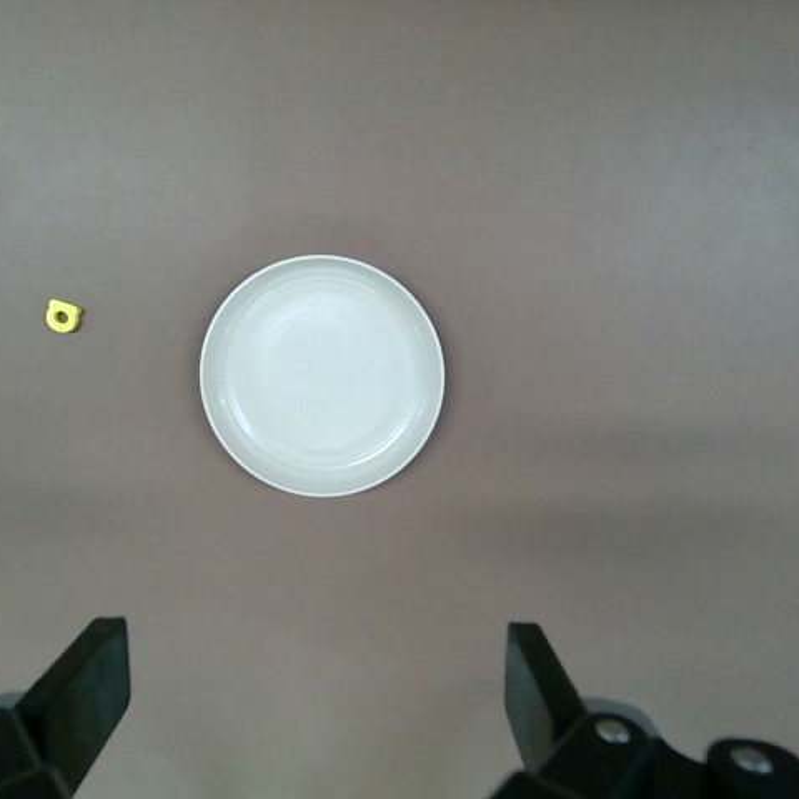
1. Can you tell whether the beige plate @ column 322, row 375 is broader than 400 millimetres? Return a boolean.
false
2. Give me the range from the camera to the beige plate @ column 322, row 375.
543 millimetres
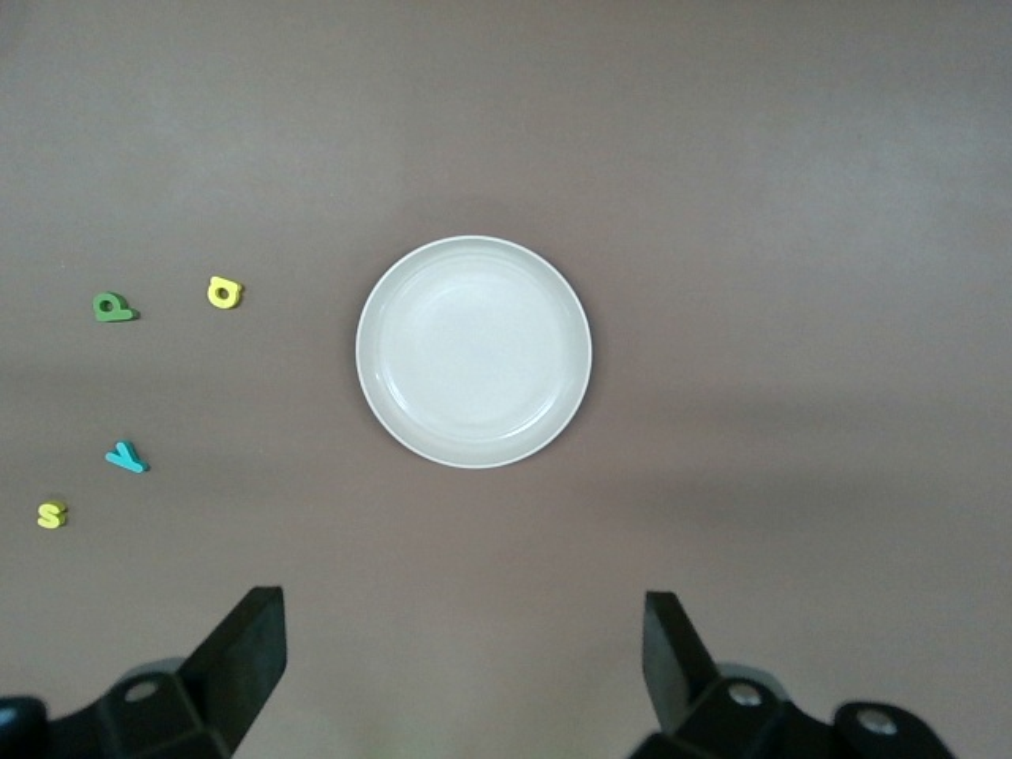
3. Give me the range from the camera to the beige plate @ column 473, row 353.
536 millimetres
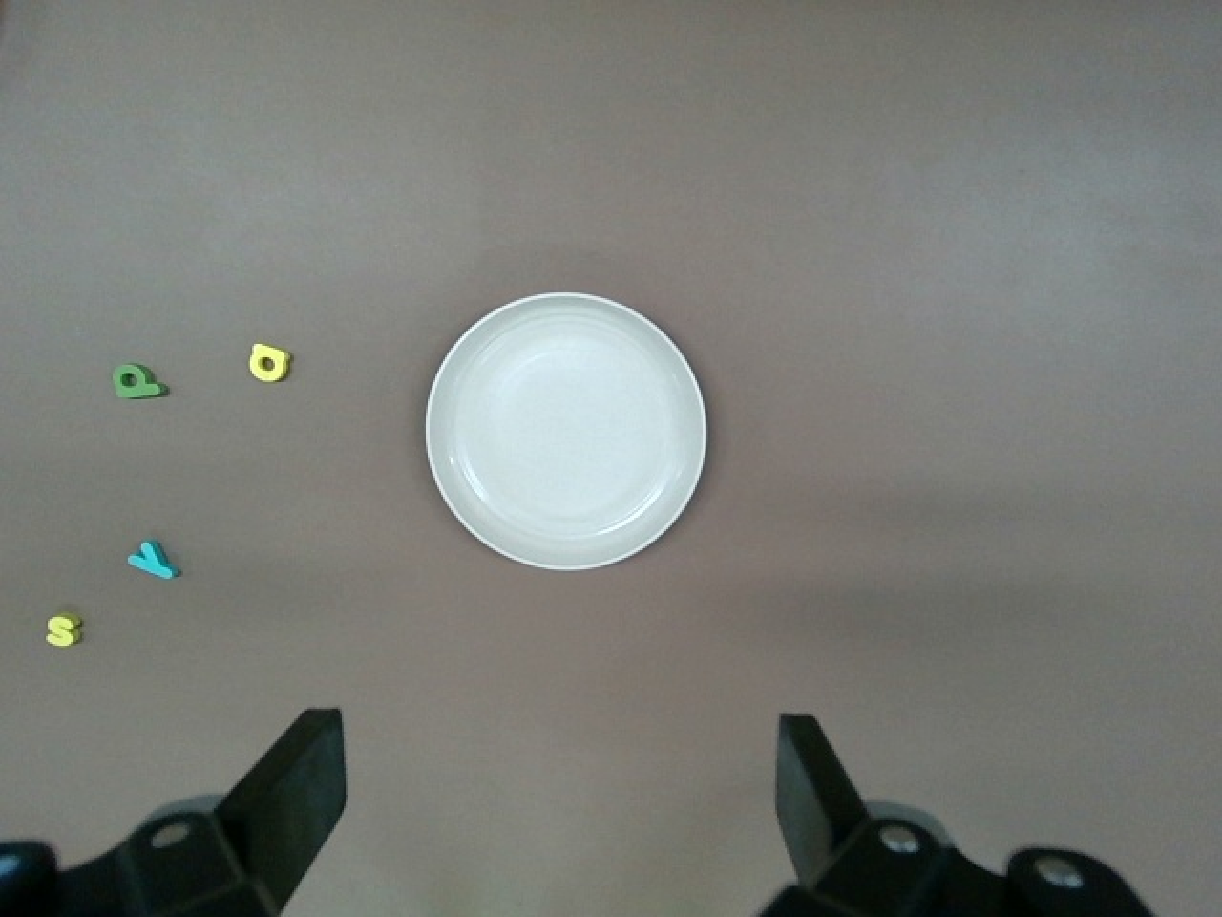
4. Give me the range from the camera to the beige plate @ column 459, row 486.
541 millimetres
